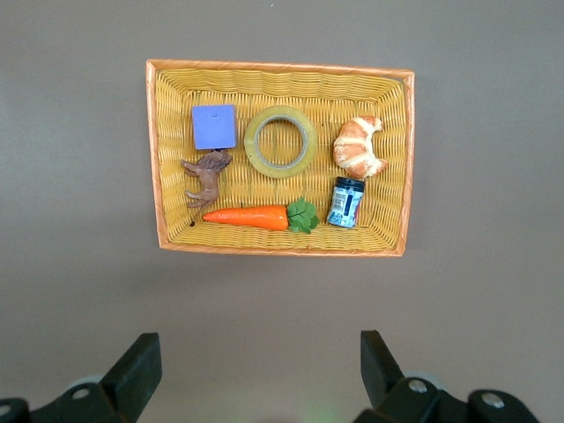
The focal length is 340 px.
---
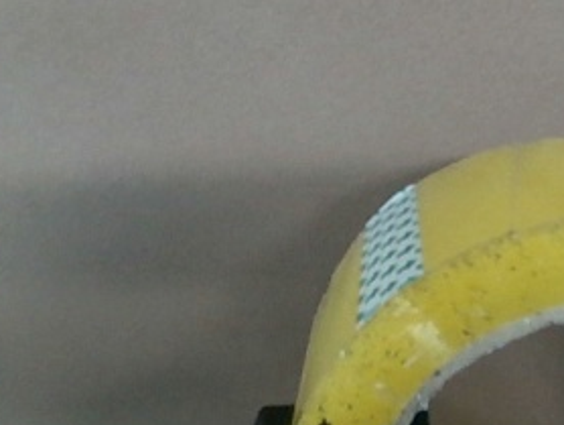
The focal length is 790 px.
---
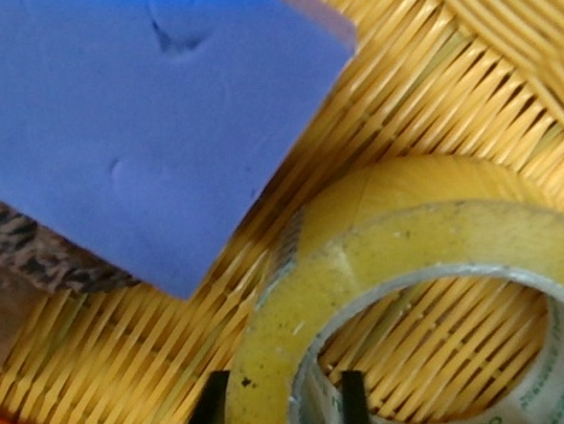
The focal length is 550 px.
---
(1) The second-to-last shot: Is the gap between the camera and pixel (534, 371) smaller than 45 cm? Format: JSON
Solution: {"result": true}
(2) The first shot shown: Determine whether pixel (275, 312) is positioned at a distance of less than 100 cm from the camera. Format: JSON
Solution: {"result": true}
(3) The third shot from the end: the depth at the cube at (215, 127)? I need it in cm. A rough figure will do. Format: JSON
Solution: {"result_cm": 50}
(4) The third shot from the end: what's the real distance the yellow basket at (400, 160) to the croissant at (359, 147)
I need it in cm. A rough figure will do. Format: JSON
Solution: {"result_cm": 7}
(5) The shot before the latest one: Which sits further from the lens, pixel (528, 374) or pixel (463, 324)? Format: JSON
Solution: {"result": "pixel (528, 374)"}
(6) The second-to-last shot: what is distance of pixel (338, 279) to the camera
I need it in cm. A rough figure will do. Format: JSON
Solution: {"result_cm": 16}
